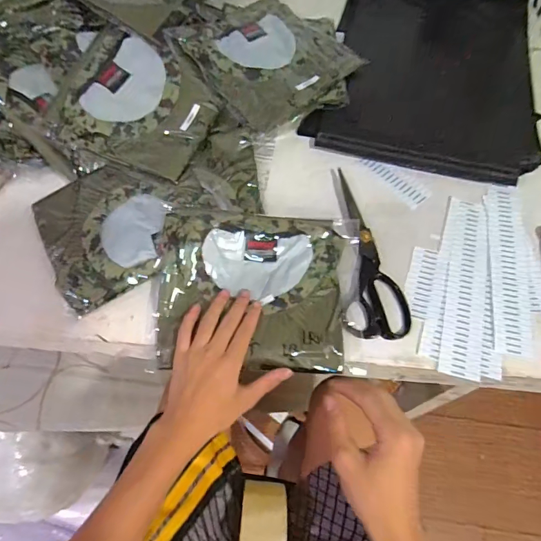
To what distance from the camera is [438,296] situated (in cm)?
49.4

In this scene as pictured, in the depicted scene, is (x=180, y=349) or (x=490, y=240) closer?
(x=180, y=349)

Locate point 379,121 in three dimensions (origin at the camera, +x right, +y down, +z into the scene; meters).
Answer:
(0.161, -0.221, 0.629)

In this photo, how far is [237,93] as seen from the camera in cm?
57.8

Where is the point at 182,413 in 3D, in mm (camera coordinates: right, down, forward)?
(-88, 143, 391)

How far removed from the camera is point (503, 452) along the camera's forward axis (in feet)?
3.92

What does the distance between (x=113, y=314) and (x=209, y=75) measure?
355mm

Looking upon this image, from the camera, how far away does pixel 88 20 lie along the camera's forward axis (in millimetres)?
564

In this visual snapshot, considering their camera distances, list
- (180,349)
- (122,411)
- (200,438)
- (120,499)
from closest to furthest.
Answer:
(120,499)
(200,438)
(180,349)
(122,411)

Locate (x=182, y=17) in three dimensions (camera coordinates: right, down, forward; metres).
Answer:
(-0.125, -0.353, 0.584)

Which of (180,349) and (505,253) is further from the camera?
(505,253)

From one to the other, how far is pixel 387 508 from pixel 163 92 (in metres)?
0.55

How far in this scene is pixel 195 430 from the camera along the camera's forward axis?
15.35 inches

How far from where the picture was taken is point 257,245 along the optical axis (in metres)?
0.49

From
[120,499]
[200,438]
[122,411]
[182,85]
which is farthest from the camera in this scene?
[122,411]

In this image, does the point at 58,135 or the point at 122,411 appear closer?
the point at 58,135

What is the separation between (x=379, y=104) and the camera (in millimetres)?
637

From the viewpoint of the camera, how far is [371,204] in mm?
565

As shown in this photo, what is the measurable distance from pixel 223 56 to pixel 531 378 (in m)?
0.56

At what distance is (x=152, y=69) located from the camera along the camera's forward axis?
1.832 feet

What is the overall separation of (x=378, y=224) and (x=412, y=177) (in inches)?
3.71

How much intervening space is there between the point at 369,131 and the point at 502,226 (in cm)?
22.8

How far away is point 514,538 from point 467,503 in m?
0.13
